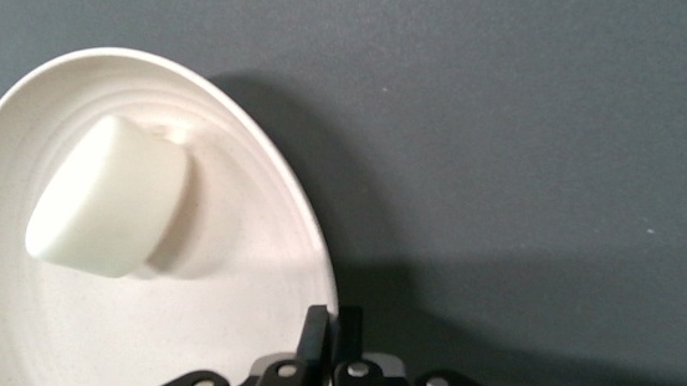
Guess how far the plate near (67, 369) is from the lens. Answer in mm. 211mm
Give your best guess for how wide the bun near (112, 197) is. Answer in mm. 42mm
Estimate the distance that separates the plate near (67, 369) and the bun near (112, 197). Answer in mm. 103mm
